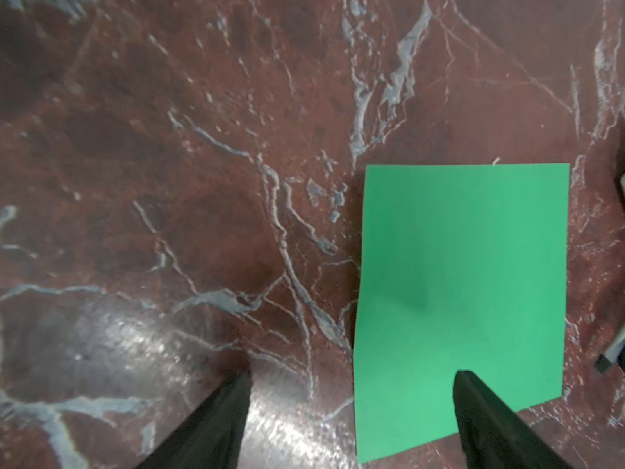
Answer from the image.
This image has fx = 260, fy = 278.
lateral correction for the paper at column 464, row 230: 5.2 cm right.
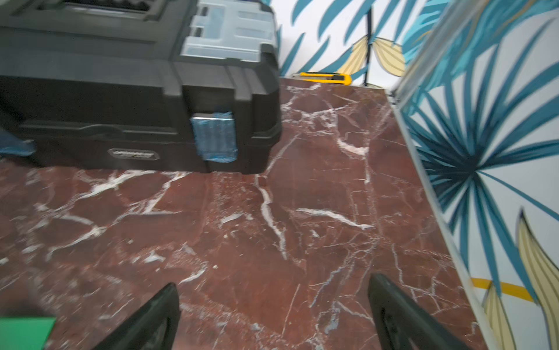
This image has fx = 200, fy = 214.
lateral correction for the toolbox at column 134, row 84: 14.1 cm left.
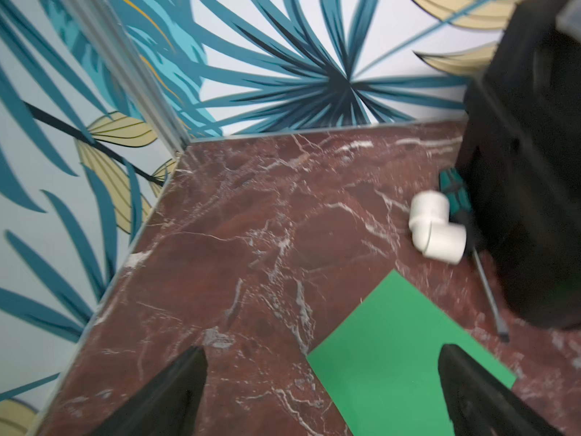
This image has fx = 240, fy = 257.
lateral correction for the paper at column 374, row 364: 4.4 cm right.
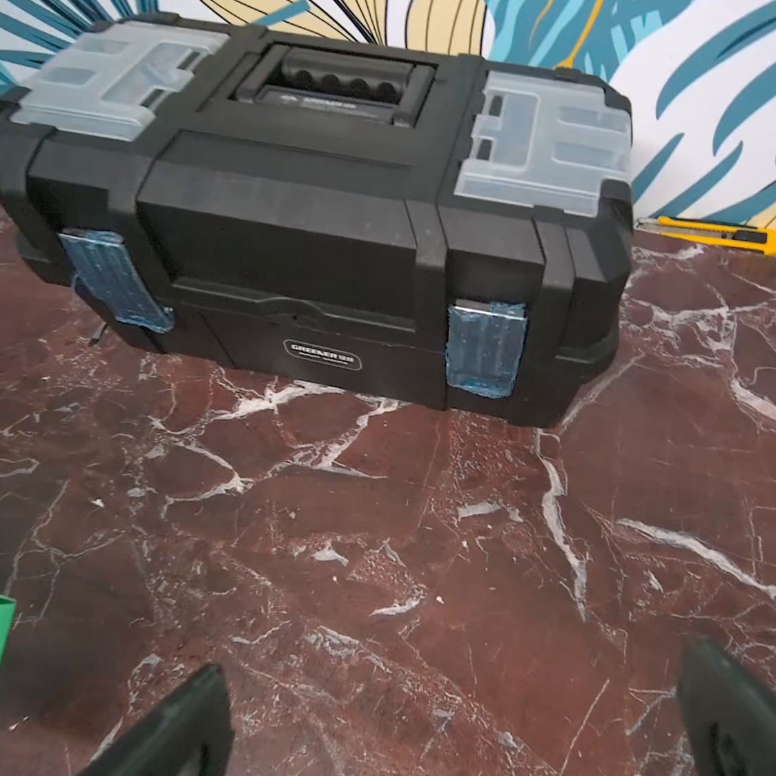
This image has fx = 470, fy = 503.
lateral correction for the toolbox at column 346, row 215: 6.5 cm left.
